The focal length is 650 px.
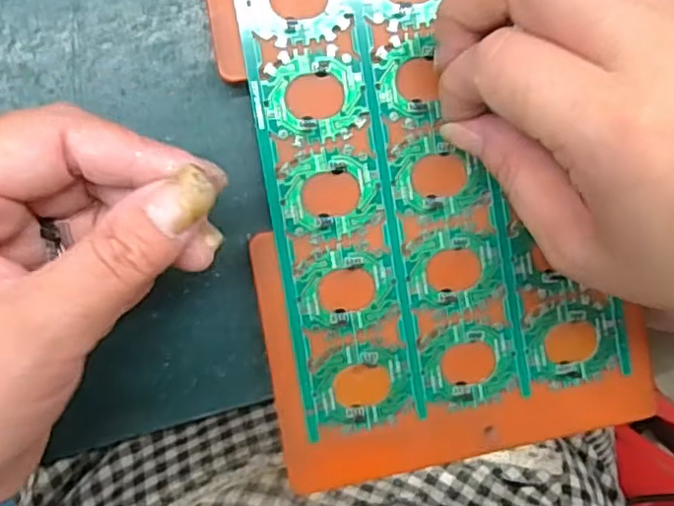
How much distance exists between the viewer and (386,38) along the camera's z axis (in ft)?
0.72

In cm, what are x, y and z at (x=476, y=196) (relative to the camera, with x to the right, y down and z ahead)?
(5.0, -2.1, 23.2)

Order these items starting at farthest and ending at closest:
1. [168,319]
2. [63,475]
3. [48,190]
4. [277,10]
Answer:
[63,475]
[168,319]
[277,10]
[48,190]

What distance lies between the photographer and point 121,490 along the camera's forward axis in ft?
0.97

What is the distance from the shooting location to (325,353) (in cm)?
23.2

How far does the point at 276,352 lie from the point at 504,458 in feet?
0.48

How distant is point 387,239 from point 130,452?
0.559ft

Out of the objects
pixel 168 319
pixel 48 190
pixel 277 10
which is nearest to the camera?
pixel 48 190

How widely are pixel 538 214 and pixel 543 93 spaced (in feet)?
0.15

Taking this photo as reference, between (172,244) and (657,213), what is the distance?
12.1 cm

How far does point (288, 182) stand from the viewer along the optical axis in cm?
22.3

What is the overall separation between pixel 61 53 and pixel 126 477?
186 mm

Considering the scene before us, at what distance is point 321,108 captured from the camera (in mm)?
221

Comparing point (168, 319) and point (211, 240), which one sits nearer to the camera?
point (211, 240)

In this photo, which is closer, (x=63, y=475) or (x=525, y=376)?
(x=525, y=376)

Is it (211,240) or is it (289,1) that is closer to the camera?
(211,240)

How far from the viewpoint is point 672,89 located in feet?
0.50

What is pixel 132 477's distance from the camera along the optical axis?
0.978 feet

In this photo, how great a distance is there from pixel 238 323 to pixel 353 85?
0.10 metres

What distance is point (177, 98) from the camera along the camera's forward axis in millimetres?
230

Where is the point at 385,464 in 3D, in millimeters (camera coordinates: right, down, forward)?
(17, 75, 241)

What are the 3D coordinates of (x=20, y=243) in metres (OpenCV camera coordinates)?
(-0.089, -0.003, 0.182)

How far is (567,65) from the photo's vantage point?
6.47 inches
